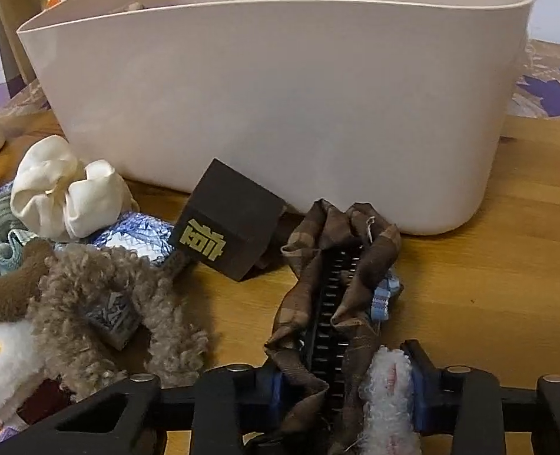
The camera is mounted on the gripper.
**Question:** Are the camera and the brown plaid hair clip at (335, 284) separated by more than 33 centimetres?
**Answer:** No.

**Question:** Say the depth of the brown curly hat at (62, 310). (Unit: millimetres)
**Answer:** 146 millimetres or so.

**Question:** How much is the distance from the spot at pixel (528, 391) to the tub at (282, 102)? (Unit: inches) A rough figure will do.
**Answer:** Close to 5 inches.

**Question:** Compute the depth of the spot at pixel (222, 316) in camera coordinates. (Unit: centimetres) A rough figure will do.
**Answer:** I'd estimate 19 centimetres.

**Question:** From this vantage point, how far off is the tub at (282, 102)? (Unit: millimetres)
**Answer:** That's 170 millimetres.

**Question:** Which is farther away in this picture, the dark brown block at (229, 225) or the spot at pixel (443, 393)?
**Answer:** The dark brown block at (229, 225), it's more distant.

